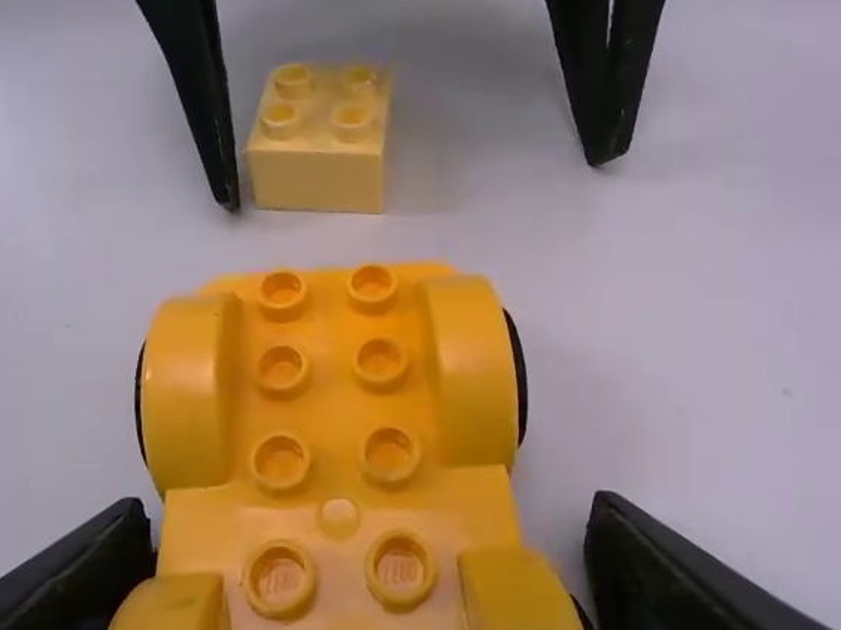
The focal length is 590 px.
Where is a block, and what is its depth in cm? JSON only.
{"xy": [319, 136], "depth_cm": 13.8}
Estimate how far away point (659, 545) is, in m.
0.07
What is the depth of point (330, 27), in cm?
20.4
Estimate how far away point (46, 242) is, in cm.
14.6
